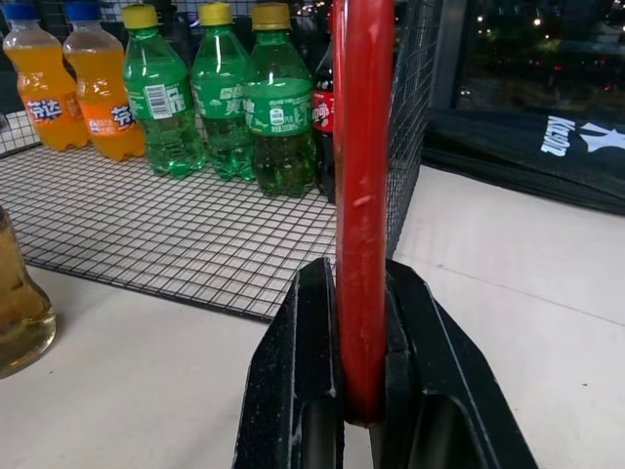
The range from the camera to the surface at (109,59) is 39.3 cm.
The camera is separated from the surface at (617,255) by 29.1 cm.
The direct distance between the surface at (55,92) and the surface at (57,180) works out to 11.4 cm.
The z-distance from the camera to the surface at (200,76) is 33.6 cm.
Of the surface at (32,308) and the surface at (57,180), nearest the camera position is the surface at (32,308).
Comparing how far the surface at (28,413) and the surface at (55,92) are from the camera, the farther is the surface at (55,92).
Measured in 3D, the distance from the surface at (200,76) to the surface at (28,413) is 27.5 cm.
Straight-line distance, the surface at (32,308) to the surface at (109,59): 29.4 cm.
